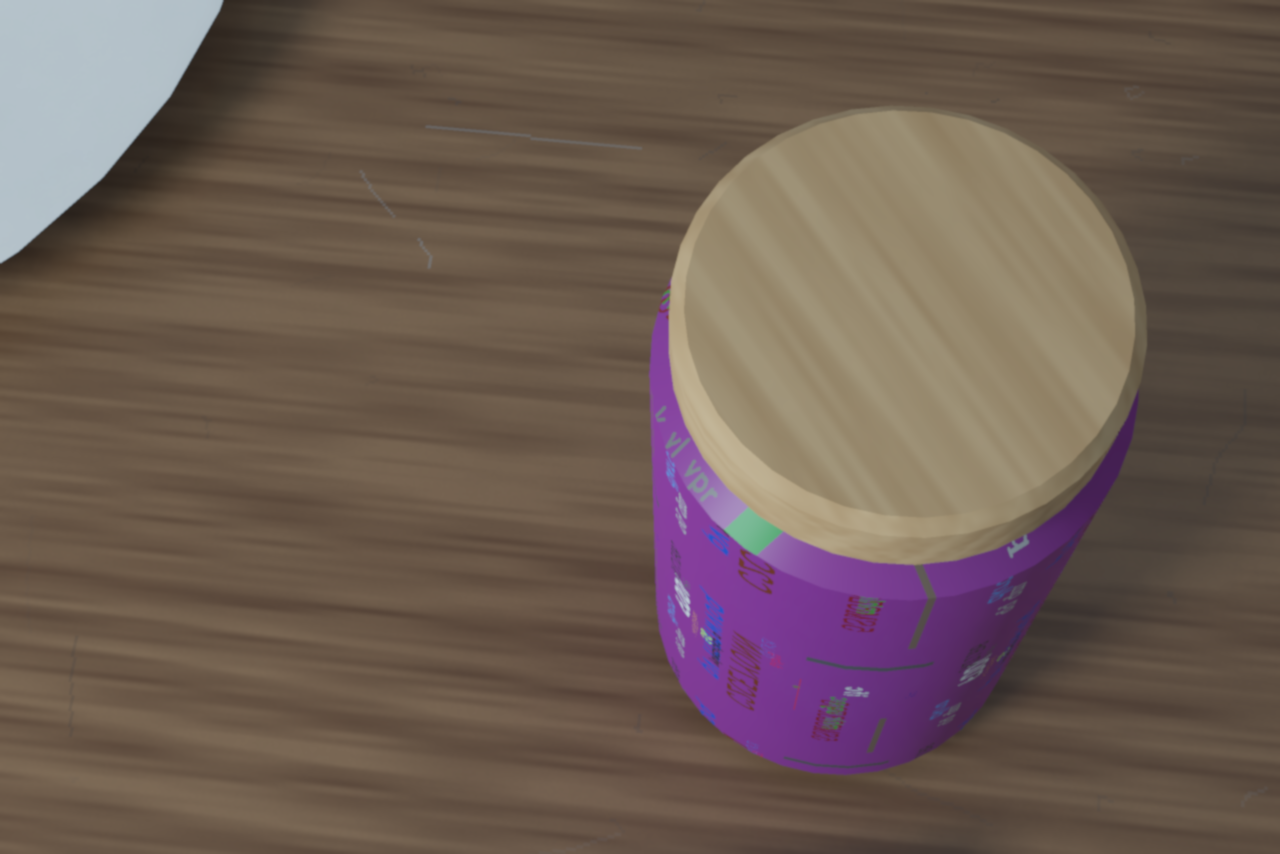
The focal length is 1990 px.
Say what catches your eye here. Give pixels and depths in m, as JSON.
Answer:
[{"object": "jar", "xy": [881, 427], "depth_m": 0.256}]

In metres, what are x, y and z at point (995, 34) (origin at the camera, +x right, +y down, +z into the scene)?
(0.078, -0.086, 0.437)

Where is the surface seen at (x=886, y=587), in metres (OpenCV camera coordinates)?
(0.033, 0.022, 0.268)

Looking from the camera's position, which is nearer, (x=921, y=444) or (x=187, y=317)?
(x=921, y=444)

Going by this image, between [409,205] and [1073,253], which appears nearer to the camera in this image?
[1073,253]

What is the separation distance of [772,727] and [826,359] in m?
0.11

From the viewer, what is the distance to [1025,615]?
0.30m

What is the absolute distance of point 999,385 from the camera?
0.847 feet

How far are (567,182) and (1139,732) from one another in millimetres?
163

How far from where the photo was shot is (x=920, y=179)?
27.0 centimetres

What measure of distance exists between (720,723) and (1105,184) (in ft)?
0.48

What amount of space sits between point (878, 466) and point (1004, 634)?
0.06 meters

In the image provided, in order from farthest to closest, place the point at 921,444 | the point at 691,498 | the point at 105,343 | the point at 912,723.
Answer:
the point at 105,343
the point at 912,723
the point at 691,498
the point at 921,444

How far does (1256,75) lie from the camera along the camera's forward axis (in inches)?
17.03

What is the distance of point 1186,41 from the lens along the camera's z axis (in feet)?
1.43

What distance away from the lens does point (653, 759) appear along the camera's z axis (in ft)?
1.24

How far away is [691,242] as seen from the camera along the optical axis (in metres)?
0.27

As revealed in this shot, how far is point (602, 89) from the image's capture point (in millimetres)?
434
